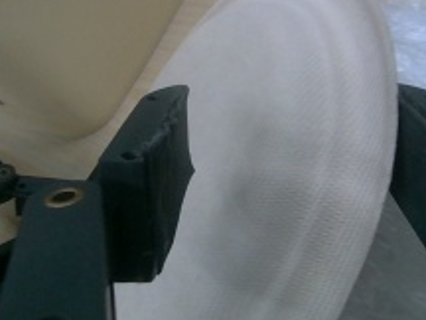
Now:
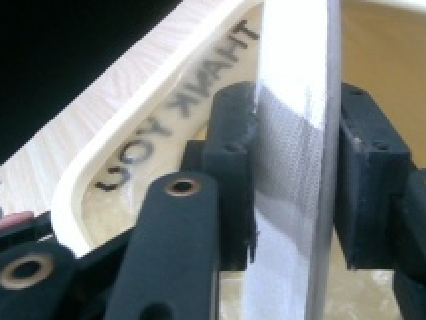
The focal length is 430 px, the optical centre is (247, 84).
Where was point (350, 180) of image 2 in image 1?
on the gripper
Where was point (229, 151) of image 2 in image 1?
on the gripper
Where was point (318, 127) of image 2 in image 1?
moved
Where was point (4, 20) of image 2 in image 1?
out of view
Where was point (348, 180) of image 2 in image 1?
on the gripper
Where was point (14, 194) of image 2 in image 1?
out of view
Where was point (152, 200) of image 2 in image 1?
on the gripper
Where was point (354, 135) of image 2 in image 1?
on the gripper
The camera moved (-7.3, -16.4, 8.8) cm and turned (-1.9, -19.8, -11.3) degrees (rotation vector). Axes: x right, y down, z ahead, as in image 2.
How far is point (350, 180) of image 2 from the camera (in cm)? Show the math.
In image 1: it moves with the camera, so can't triangulate
Estimated depth ≈ 7.8 cm
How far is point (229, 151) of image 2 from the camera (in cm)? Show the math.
In image 1: it moves with the camera, so can't triangulate
Estimated depth ≈ 7.7 cm
